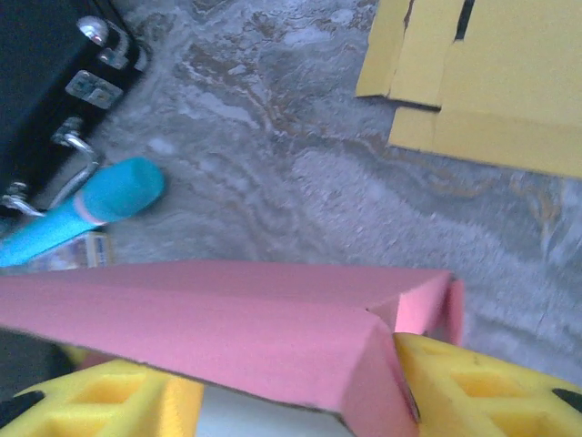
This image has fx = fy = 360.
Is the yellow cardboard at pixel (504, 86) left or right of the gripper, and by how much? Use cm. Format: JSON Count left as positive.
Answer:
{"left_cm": -12.0}
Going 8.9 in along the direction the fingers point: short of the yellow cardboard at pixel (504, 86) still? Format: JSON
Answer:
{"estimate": false}
